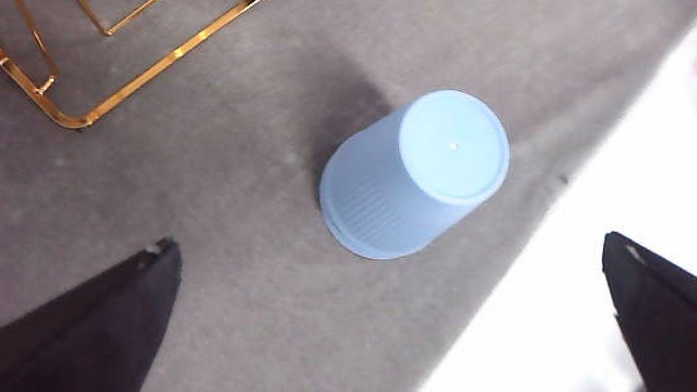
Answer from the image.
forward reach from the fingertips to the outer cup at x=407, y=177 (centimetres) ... 13
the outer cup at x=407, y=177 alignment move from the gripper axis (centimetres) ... 1 right / 5 down
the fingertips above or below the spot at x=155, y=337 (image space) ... above
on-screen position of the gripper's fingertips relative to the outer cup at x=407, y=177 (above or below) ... below
